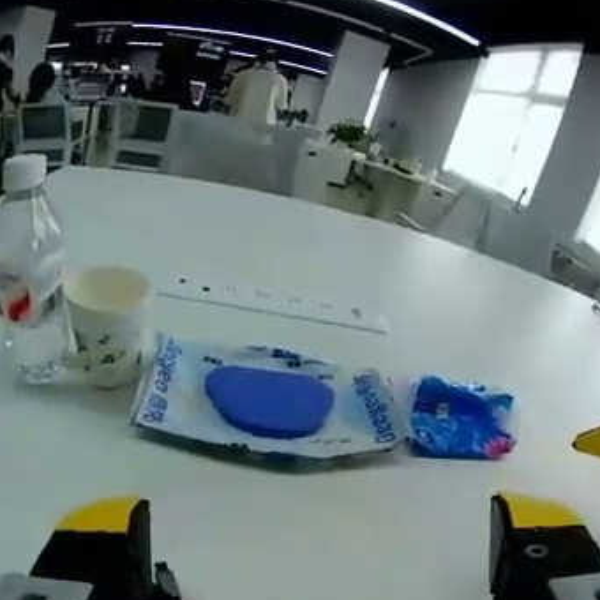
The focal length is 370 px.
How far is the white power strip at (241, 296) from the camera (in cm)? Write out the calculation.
Actual size: about 29.7 cm
Endpoints: (162, 283), (386, 321)
Size in the image = sqrt((386 - 162)^2 + (321 - 283)^2) = 227 px
Distance = focal length * actual size / size in the image = 370 * 29.7 / 227 = 48.4 cm
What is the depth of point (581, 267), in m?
1.869
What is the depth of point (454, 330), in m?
0.546
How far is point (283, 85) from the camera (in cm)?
229.4
